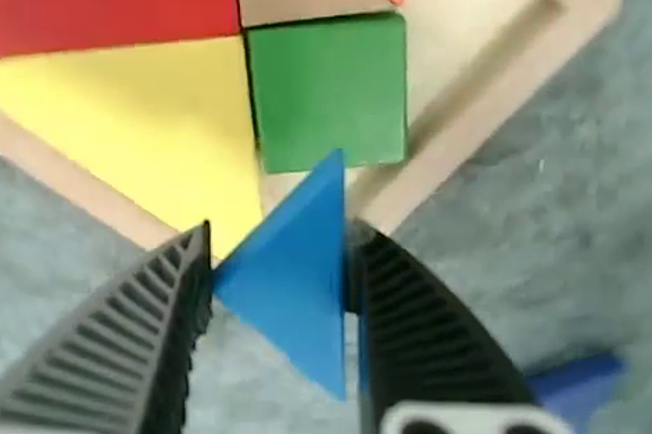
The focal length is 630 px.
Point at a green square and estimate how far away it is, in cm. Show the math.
Location: (332, 90)
Opposite edges: (251, 100), (407, 86)
Apparent size = √((407 - 251)² + (100 - 86)²) = 157 px
Physical size ≈ 3.4 cm
Distance from the camera = focal length × physical size / apparent size = 630 × 3.4 / 157 = 13.6 cm
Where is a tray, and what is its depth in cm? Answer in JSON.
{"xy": [568, 15], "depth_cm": 13.5}
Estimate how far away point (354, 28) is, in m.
0.13
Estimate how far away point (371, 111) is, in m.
0.14
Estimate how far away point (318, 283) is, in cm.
11.1
